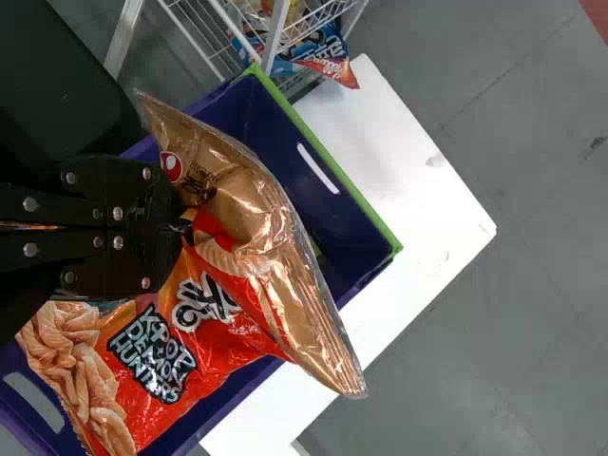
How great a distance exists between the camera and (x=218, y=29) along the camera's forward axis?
1127 mm
